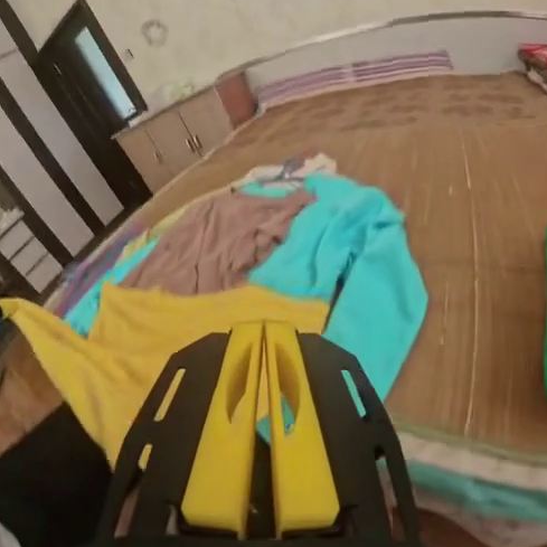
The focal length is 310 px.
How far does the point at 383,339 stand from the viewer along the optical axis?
1.287 feet

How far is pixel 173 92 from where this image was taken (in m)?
2.36

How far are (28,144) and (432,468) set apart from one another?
3.82 m

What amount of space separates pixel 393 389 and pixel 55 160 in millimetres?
3738

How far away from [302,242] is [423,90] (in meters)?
1.39

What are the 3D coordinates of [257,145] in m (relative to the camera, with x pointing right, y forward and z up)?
(-0.069, 1.465, 0.611)

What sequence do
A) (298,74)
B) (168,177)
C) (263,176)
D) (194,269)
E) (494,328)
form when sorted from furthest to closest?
(168,177) > (298,74) > (263,176) > (194,269) > (494,328)

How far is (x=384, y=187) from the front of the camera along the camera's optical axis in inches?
29.45

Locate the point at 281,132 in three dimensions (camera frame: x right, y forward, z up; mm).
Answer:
(44, 1510, 701)

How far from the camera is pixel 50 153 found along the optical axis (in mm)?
2756

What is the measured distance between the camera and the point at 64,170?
114.72 inches

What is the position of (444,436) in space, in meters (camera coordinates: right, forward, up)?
(0.193, 0.288, -0.171)

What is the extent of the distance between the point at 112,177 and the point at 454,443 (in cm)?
397.3

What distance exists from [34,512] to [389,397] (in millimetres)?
521

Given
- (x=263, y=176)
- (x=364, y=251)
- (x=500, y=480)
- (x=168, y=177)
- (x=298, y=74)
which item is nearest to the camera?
(x=500, y=480)

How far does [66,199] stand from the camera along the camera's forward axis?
2973 mm

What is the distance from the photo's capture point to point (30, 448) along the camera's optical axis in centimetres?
36.8

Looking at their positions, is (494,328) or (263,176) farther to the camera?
(263,176)

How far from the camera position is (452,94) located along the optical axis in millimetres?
1224

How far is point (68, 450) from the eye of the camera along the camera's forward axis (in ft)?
1.23

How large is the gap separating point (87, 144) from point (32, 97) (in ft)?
2.76

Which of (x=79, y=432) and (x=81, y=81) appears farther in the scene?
(x=81, y=81)

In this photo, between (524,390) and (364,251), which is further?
(364,251)
